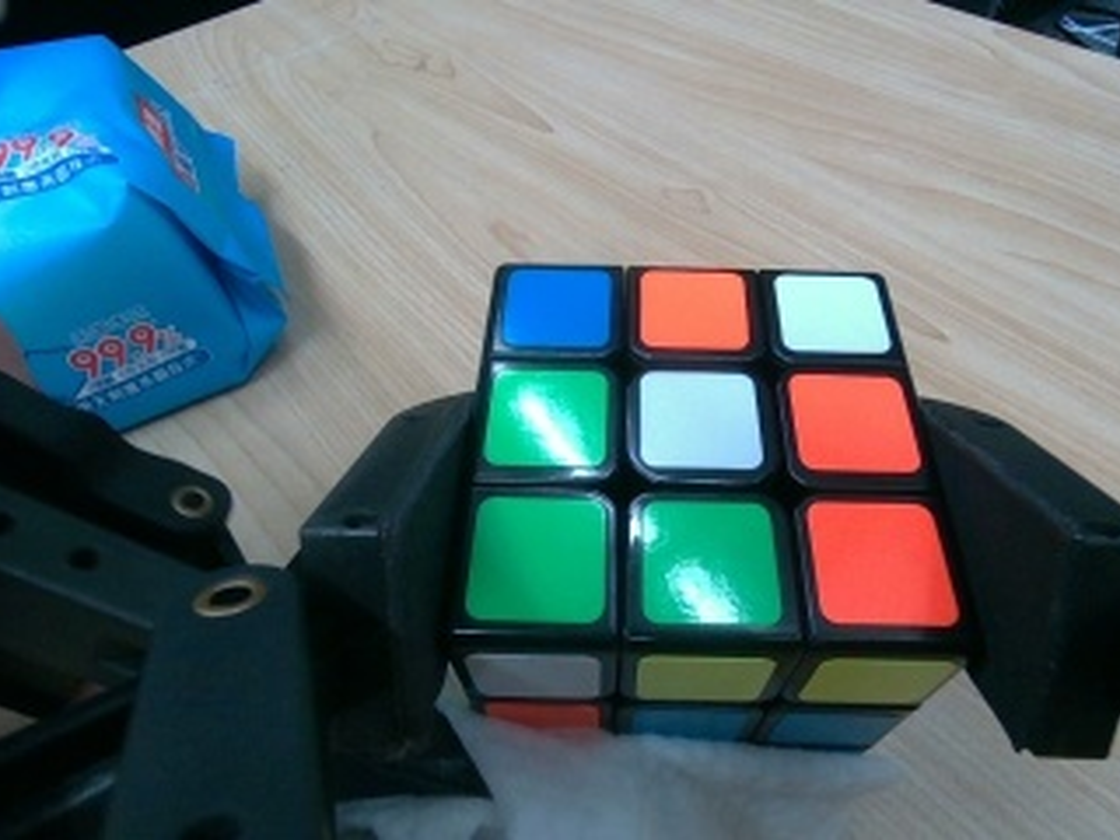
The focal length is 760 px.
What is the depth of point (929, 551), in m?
0.075
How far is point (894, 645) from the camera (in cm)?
7.0
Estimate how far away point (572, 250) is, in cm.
25.6
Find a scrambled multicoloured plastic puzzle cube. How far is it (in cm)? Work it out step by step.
Position in the image: (712, 596)
Endpoints: (469, 494), (941, 515)
Apparent size = √((941 - 469)² + (515 - 494)²) = 472 px
True size ≈ 4.8 cm
Depth = focal length × true size / apparent size = 760 × 4.8 / 472 = 7.7 cm
